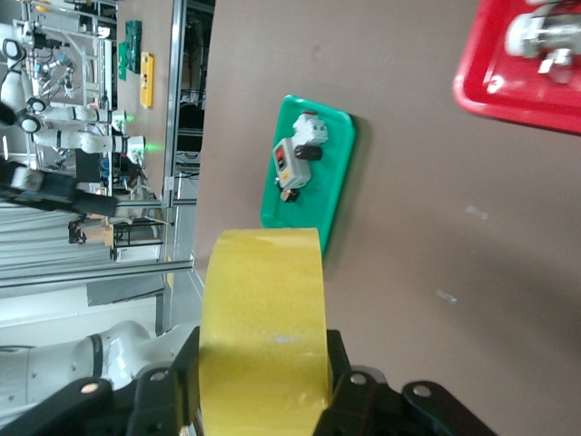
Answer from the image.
<question>Identify whichever of pixel 300,283 and pixel 203,180 lies farther from the camera.</question>
<answer>pixel 203,180</answer>
<question>Is pixel 460,231 or pixel 165,358 the nearer one?</question>
<answer>pixel 460,231</answer>
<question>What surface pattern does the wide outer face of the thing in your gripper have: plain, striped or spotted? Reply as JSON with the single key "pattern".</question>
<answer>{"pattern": "plain"}</answer>
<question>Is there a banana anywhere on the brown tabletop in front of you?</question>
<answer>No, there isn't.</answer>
<question>how far is pixel 546,342 from the tape at 264,310 in real life
Give it in cm.</question>
<answer>40.7cm</answer>
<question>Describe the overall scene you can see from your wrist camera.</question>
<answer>The view is turned sideways and shows a brown tabletop in a robotics workspace, with a wide yellow roll held between black gripper fingers. Beyond it are a green tray holding a small white and grey toy vehicle and, at the edge of view, a red tray with metallic fittings. White robot arms and metal framing fill the background.</answer>
<question>What distance separates the tape at 264,310 from the camera? Give it in cm.</question>
<answer>13.4cm</answer>
